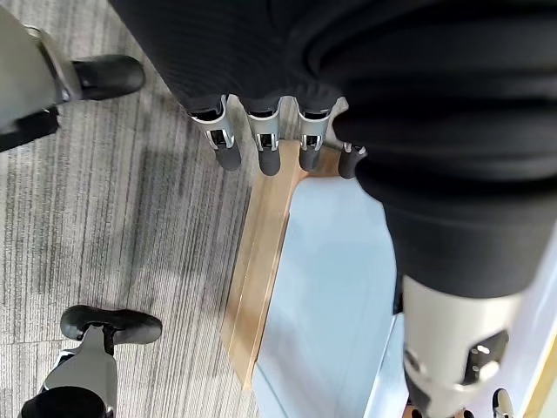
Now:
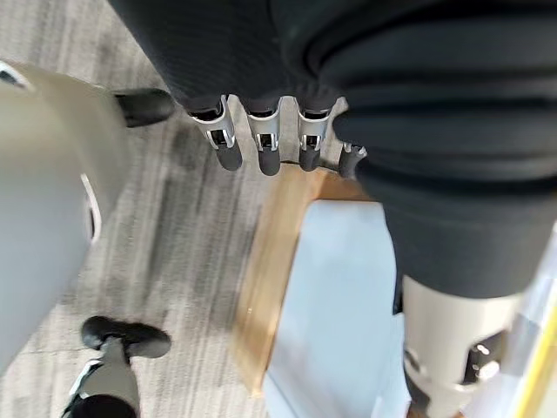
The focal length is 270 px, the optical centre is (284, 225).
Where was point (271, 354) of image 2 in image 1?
[260, 345]
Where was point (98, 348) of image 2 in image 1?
[79, 338]
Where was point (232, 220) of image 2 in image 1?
[220, 203]
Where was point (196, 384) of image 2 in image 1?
[189, 374]
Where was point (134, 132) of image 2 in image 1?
[102, 105]
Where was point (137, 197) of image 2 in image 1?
[110, 178]
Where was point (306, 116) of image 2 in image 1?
on the gripper
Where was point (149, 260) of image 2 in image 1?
[130, 247]
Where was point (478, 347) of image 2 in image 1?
on the gripper
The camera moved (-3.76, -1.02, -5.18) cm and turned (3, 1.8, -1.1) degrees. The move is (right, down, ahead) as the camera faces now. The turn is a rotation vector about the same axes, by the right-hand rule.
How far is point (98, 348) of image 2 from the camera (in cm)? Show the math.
Match in image 1: (79, 338)
Lens distortion: small
With the camera's turn undone = (79, 338) rotated by (-3, -1.8, 1.1) degrees = (58, 354)
Disparity in x = 58 − 98 = -40 px
Pixels from centre = 58 − 284 = -226 px
Depth = (focal length × move right − pixels from centre × move ahead) ÷ disparity = (270 × (-3.76) − (-226) × (-5.18)) ÷ (-40) = (-1015.2 − 1170.68) ÷ (-40) = -2185.88 ÷ (-40) = 54.6 cm
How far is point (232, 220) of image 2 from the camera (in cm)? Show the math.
Match in image 1: (220, 203)
Lens distortion: small
With the camera's turn undone = (220, 203) rotated by (-3, -1.8, 1.1) degrees = (211, 216)
Disparity in x = 211 − 232 = -21 px
Pixels from centre = 211 − 284 = -73 px
Depth = (focal length × move right − pixels from centre × move ahead) ÷ disparity = (270 × (-3.76) − (-73) × (-5.18)) ÷ (-21) = (-1015.2 − 378.14) ÷ (-21) = -1393.34 ÷ (-21) = 66.3 cm
